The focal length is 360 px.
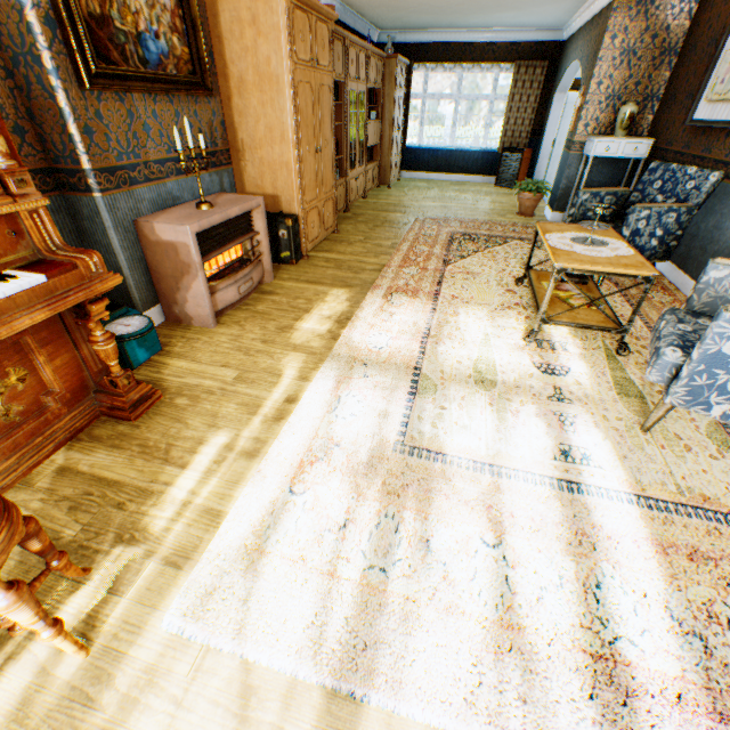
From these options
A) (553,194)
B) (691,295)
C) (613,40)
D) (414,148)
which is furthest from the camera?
(414,148)

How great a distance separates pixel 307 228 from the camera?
4754 millimetres

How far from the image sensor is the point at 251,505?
1.81 meters

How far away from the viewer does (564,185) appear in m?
6.45

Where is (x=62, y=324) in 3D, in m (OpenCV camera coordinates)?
(-1.72, -0.23, 2.07)

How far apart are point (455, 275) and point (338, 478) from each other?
3.21 m

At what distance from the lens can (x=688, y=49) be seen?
196 inches

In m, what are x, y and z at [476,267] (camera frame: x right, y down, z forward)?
(1.41, -1.24, 4.64)

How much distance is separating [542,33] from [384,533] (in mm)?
11319

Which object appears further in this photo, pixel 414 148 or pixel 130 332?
pixel 414 148

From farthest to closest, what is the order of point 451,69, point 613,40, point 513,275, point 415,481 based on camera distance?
point 451,69 → point 613,40 → point 513,275 → point 415,481

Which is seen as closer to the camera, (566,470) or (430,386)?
(566,470)

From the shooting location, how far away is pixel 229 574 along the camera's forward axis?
155 centimetres

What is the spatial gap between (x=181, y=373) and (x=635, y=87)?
749 centimetres

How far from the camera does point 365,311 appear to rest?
3.58m

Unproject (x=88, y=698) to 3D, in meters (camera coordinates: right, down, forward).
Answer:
(-0.94, 1.14, 1.25)

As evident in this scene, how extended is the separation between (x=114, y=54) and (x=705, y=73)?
6.41 m

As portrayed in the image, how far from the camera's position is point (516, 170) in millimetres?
9258

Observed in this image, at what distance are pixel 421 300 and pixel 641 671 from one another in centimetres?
308

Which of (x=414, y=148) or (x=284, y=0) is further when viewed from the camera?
(x=414, y=148)

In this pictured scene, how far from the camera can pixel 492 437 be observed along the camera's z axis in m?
2.22

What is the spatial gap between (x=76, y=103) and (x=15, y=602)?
286 centimetres

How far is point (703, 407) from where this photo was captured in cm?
197
